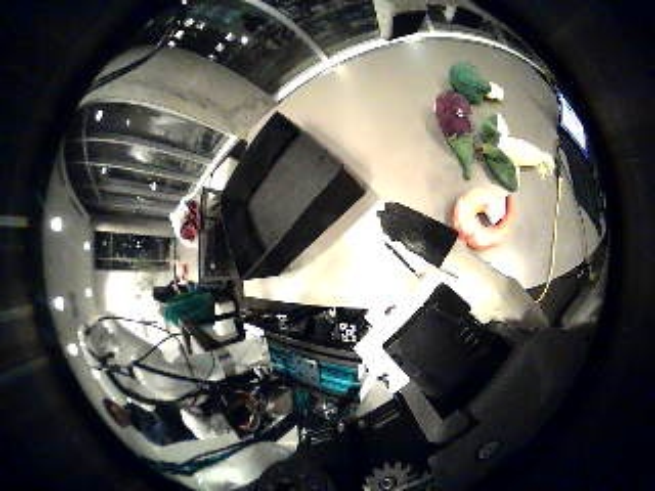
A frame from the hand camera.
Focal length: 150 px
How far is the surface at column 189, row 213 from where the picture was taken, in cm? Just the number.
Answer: 123.2
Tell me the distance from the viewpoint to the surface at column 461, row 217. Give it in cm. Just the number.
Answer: 22.1
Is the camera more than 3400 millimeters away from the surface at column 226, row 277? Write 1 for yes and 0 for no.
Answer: 0
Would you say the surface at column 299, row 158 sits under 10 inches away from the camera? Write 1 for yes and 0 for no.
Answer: 0
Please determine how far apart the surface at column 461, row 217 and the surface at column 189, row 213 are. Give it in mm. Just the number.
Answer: 1947
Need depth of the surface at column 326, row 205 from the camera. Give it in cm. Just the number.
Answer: 31.8
